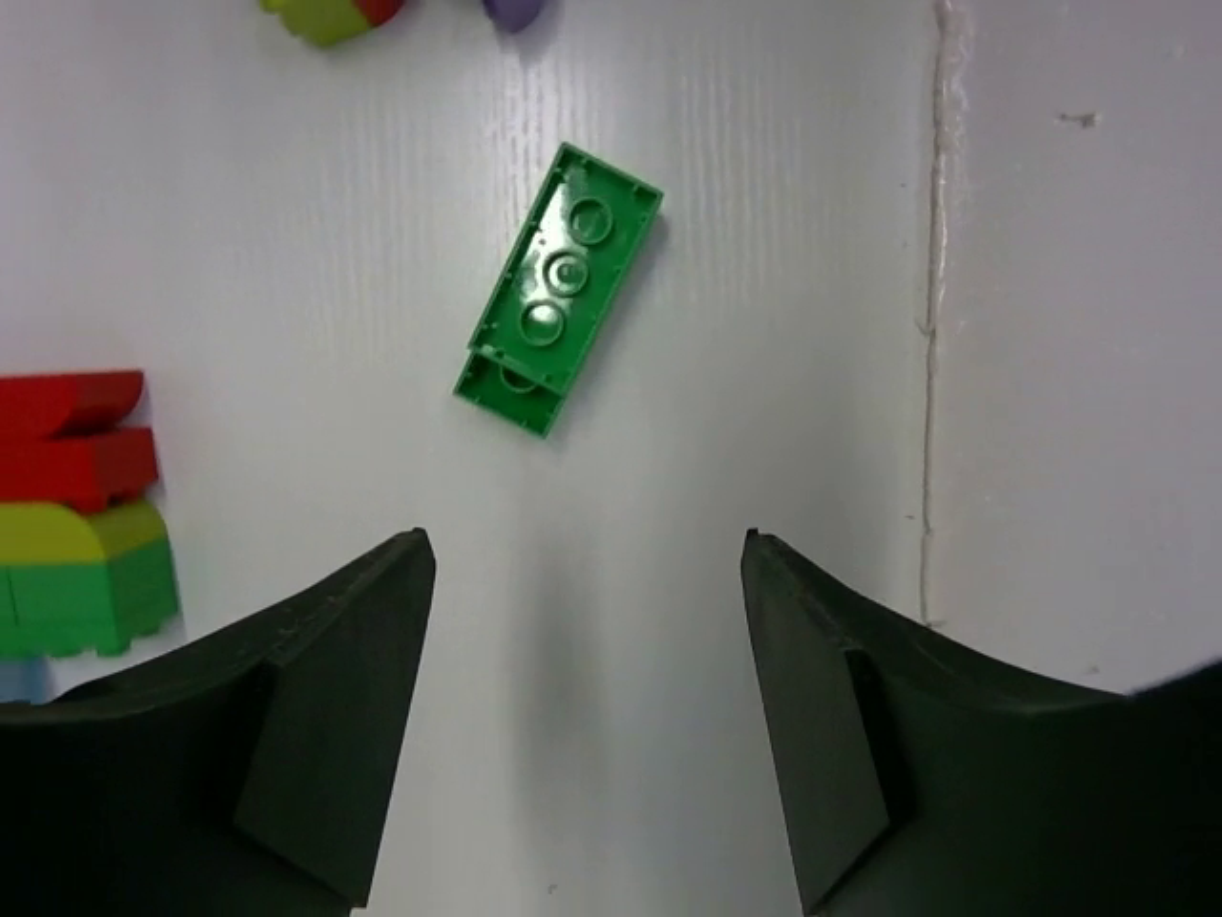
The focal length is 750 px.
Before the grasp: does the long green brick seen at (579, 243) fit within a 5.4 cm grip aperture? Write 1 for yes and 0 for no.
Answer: 1
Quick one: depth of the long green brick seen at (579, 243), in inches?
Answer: 8.4
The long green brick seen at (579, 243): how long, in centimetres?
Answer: 7.8
